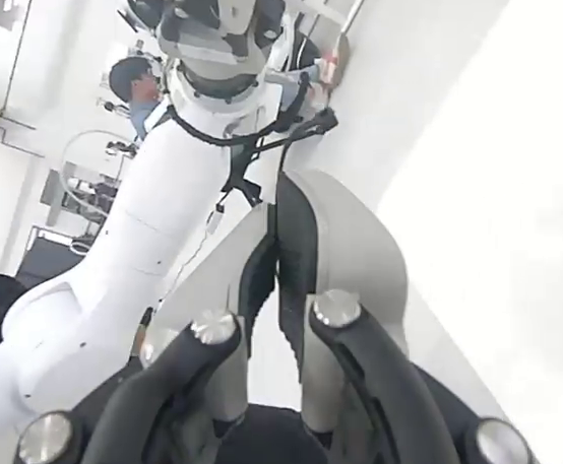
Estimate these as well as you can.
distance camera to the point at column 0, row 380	417 mm
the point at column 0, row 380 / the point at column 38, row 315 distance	62 mm
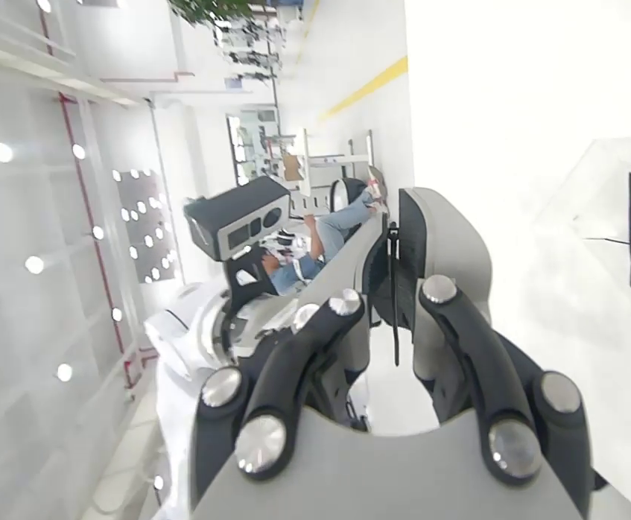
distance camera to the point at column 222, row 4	4402 mm
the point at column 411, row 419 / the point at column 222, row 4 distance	5403 mm
